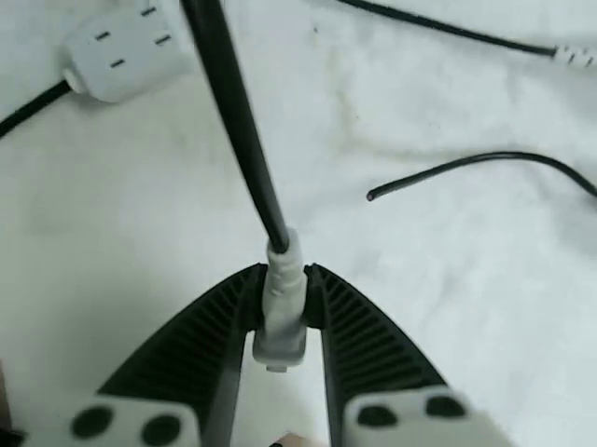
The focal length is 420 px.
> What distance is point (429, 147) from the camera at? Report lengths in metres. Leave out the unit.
0.197
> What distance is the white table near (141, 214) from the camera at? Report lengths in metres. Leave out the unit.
0.207
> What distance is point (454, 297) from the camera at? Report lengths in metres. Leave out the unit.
0.206
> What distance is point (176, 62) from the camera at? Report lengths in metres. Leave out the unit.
0.194
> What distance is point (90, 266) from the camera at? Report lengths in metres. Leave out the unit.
0.211
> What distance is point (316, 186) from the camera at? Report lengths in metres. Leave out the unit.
0.202
